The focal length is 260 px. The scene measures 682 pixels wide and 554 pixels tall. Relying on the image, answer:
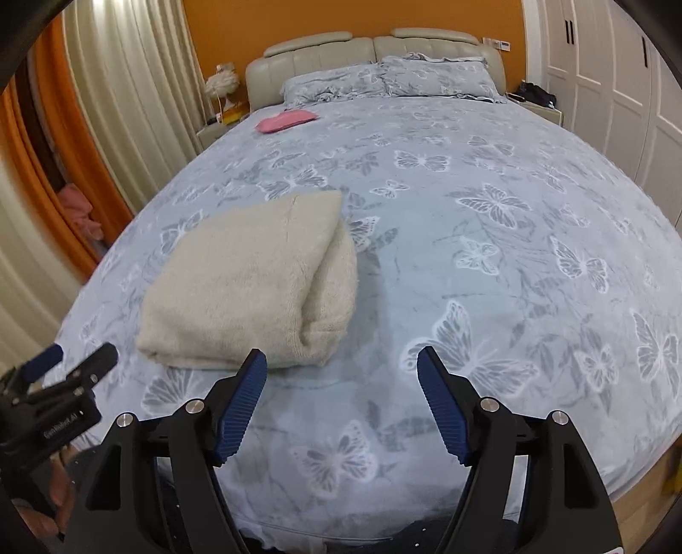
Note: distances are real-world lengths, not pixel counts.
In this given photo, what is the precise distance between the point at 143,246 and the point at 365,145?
60.2 centimetres

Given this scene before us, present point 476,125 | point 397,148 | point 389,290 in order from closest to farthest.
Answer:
point 389,290
point 397,148
point 476,125

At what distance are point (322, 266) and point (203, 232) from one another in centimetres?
18.4

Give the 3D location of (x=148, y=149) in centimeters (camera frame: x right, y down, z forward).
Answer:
(-118.4, -84.1, 112.3)

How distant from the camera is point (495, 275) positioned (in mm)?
282

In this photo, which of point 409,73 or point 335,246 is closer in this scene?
point 335,246

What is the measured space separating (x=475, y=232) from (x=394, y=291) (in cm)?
16.2

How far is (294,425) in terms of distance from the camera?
21.1 cm

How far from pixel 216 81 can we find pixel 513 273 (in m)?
2.230

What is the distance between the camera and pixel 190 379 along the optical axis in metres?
0.253

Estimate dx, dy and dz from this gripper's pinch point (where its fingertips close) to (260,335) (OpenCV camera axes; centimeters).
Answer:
(-6.9, 0.3, 8.1)

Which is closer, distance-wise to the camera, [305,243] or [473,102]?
[305,243]

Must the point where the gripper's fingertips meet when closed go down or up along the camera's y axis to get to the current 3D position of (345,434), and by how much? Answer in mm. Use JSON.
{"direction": "down", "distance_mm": 88}

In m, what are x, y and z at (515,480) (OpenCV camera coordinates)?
(0.144, 0.160, 0.138)

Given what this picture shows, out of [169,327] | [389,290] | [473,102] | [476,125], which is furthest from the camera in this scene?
[473,102]

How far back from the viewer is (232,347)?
8.56 inches

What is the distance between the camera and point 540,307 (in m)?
0.241

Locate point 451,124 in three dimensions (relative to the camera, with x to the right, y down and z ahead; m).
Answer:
(0.362, -0.541, 0.701)

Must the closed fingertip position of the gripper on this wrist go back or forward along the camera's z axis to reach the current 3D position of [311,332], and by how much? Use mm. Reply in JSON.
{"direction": "forward", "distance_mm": 85}

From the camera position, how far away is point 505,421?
2.46 inches

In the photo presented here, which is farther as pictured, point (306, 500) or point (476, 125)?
point (476, 125)

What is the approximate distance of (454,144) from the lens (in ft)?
1.863

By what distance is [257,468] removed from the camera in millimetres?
185

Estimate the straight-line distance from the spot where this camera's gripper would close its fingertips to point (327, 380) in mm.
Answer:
120

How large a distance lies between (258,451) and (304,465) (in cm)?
4.4

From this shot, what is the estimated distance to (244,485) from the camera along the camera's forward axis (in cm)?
17.4

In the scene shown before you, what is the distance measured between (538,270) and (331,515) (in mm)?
354
